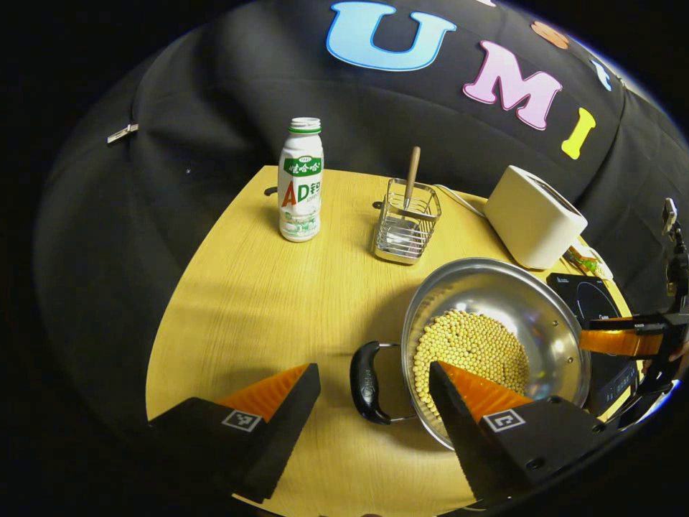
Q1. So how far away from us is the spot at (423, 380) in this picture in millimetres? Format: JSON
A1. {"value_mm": 196}

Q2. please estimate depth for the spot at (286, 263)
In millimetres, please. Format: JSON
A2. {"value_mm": 315}

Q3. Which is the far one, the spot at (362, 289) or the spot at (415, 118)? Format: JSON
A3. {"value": "spot at (415, 118)"}

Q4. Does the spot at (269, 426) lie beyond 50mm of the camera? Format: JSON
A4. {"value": true}

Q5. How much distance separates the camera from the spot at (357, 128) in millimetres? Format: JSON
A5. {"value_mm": 531}

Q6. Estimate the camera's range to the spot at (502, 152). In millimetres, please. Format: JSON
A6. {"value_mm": 560}

